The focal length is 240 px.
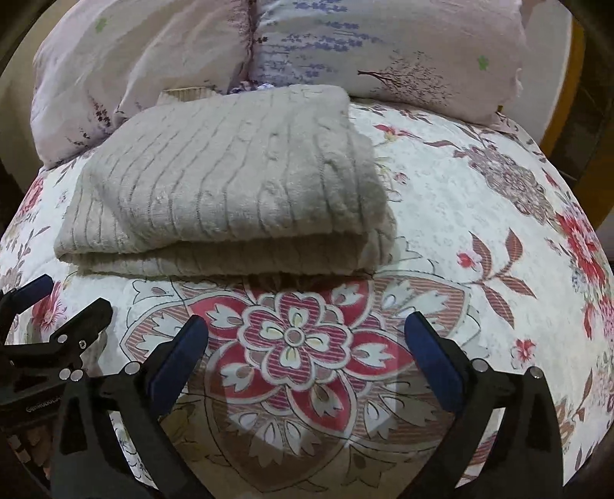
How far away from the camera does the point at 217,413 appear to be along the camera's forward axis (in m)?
0.077

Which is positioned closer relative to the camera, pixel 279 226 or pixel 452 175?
pixel 279 226

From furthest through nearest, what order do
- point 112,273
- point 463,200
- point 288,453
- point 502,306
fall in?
point 463,200, point 112,273, point 502,306, point 288,453

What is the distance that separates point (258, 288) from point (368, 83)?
0.306m

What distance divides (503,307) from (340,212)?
0.361 ft

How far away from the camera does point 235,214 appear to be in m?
0.086

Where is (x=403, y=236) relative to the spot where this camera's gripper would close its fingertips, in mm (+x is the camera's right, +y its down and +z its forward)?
(55, -45, 1)

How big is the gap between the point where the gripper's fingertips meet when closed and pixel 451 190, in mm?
144

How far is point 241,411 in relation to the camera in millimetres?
78

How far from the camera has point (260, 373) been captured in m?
0.088

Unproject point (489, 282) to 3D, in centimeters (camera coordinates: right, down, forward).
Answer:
(10.6, 1.8, 10.7)

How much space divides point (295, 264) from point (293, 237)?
0.013 m

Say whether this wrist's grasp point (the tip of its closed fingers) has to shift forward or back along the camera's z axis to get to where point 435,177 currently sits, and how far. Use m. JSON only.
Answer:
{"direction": "forward", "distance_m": 0.037}

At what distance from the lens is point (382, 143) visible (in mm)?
196

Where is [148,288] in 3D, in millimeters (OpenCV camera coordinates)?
(-92, 22, 114)

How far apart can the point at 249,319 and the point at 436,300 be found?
0.092m

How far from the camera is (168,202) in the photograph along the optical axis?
0.289 ft

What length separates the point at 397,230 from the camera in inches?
5.24

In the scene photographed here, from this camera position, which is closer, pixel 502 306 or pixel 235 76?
pixel 502 306

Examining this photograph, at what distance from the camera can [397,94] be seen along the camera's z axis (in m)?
0.266

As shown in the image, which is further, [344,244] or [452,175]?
[452,175]

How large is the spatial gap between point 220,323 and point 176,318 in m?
0.026

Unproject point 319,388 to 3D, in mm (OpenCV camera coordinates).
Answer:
(5, 55, 84)

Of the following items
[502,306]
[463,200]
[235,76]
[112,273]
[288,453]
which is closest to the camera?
[288,453]

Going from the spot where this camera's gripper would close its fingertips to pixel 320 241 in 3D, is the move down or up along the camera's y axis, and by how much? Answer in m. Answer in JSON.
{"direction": "up", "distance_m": 0.041}

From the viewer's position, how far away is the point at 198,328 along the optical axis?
90mm

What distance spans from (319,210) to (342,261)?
0.028 metres
